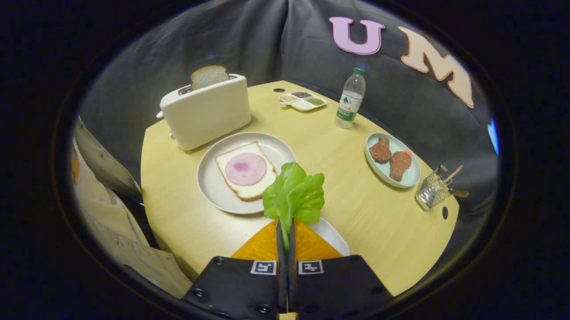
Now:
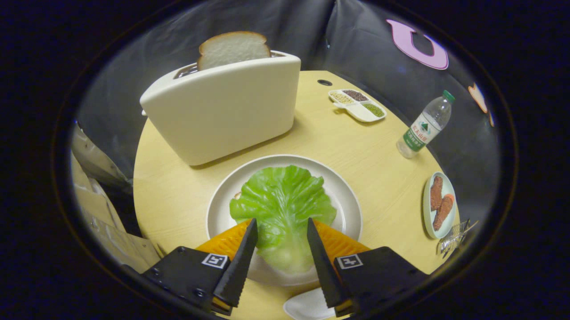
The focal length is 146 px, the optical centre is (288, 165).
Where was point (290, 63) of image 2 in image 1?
[241, 81]
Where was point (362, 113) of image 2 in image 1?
[304, 105]
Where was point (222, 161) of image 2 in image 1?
[207, 147]
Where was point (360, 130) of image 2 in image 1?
[302, 116]
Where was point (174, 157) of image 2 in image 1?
[174, 151]
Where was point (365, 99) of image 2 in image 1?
[309, 96]
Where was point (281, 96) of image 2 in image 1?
[237, 101]
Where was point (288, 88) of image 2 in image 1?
[240, 95]
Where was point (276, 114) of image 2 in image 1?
[237, 112]
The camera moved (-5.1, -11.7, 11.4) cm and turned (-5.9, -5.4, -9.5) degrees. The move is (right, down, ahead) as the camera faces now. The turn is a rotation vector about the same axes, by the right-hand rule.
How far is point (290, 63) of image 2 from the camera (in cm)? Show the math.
Match in image 1: (241, 81)
Lens distortion: too large to triangulate
Estimated depth ≈ 13.4 cm
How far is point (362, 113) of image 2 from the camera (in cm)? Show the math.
Match in image 1: (304, 105)
Lens distortion: too large to triangulate
Estimated depth ≈ 32.3 cm
